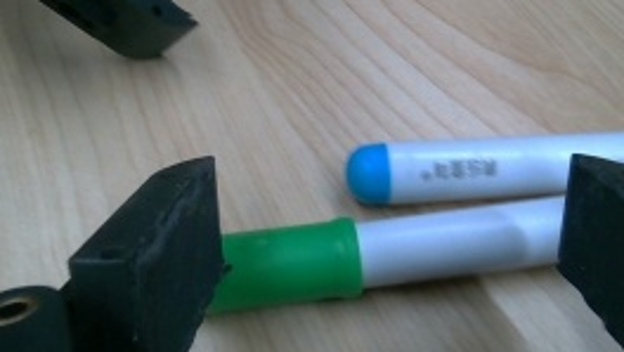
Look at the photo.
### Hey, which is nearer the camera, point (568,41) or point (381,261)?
Point (381,261)

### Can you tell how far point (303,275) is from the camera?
~0.107m

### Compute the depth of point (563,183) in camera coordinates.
~0.118m

